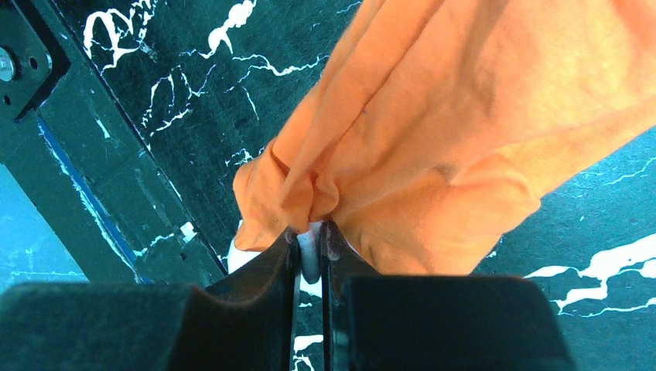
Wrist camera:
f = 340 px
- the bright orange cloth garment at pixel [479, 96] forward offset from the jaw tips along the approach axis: 0.8cm
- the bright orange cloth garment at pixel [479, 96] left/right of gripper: Right
